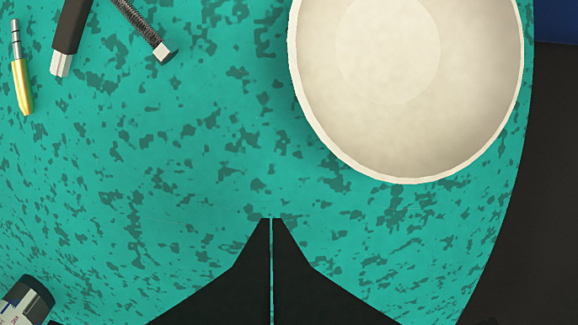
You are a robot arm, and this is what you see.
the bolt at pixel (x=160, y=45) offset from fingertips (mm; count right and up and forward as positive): (-55, 66, 53)
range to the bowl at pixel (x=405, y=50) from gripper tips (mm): 114
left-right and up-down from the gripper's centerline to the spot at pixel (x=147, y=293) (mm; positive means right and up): (-106, -127)
